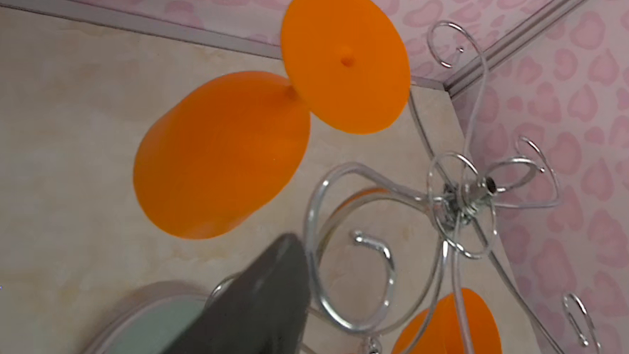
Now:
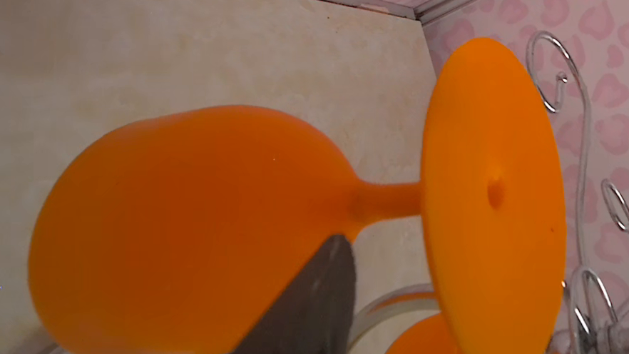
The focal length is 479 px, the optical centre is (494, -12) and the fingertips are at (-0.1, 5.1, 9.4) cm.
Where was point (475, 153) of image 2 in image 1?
[328, 40]
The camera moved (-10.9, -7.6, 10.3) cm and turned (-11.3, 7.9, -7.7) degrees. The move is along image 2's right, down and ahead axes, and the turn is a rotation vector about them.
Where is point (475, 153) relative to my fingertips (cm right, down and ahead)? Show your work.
In image 1: (328, 40)
Lens distortion: small
Corrected for the turn = (328, 40) rotated by (11.3, -7.9, 7.7) degrees = (250, -83)
Shift in y = -83 − 153 = -236 px
Pixels from centre = -83 − (-12) = -71 px
Depth = (focal length × move down − pixels from centre × move ahead) ÷ shift = (479 × (-7.6) − (-71) × 10.3) ÷ (-236) = (-3640.4 − (-731.3)) ÷ (-236) = -2909.1 ÷ (-236) = 12.3 cm
Right of the camera ≈ -0.5 cm
Down from the camera ≈ 4.0 cm
Offset = (right, down, depth) − fingertips = (-0.5, 4.0, 12.3) − (-0.1, 5.1, 9.4) = (-0.4, -1.1, 2.9) cm
Between the fingers? no
